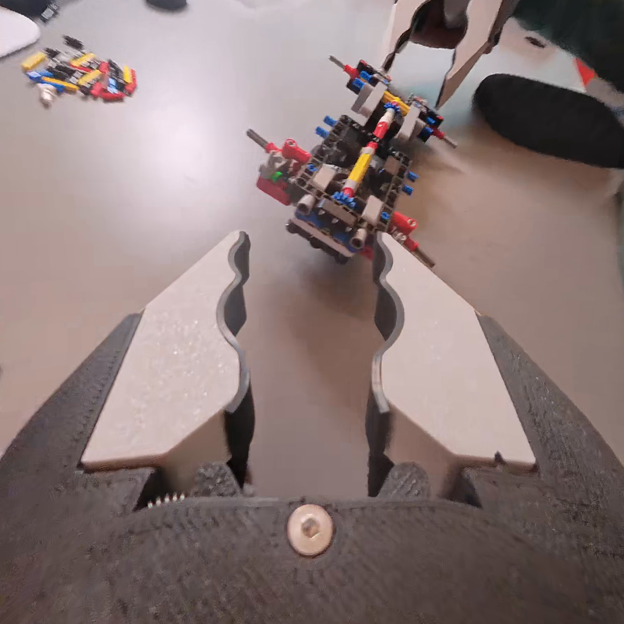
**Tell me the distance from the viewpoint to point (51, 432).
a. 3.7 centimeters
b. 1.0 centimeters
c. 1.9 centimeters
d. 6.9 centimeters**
d

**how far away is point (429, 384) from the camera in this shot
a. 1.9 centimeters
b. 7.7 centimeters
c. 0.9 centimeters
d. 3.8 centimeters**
b

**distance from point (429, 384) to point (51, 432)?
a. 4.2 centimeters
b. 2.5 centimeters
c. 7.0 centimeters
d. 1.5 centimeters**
c

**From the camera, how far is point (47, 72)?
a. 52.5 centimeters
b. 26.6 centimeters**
b

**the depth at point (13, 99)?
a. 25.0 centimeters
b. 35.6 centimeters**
a

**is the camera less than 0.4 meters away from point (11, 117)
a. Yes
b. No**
a

